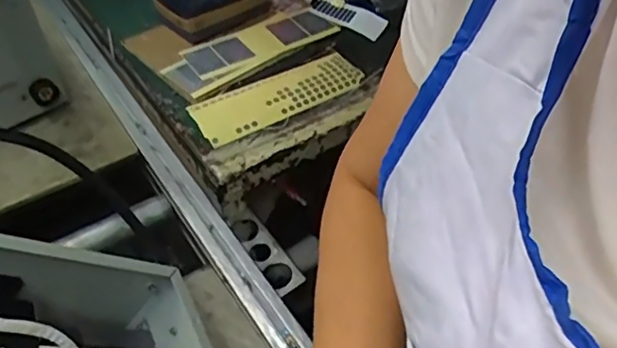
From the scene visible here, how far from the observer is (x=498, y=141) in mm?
221

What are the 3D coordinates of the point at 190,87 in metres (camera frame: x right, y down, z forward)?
(-0.198, -0.145, 0.994)

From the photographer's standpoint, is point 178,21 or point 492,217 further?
point 178,21

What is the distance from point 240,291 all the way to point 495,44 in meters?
0.532

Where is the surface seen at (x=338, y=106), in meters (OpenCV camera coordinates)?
(0.048, -0.106, 0.930)

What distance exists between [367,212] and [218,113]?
1.822 feet

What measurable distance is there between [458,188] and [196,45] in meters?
0.891

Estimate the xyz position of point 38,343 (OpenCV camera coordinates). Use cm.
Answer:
(-19.3, 12.1, 42.1)

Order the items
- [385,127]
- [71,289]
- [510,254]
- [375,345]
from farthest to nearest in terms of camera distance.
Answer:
[71,289], [385,127], [375,345], [510,254]

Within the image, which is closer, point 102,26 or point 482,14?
point 482,14

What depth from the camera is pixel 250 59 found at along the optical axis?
3.365 ft

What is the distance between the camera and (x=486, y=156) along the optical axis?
227 mm

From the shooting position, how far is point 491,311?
8.44 inches

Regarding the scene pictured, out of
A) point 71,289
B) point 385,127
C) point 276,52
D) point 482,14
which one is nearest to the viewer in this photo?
point 482,14

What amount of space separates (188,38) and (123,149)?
273mm

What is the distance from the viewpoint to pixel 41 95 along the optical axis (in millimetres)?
925

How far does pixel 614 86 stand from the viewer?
0.194 meters

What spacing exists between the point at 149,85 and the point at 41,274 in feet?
1.903

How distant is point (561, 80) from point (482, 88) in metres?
0.036

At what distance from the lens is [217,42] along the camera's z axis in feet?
3.491

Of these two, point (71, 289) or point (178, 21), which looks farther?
point (178, 21)

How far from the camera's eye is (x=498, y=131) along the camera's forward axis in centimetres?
22.2

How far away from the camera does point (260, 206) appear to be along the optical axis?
95.2 centimetres
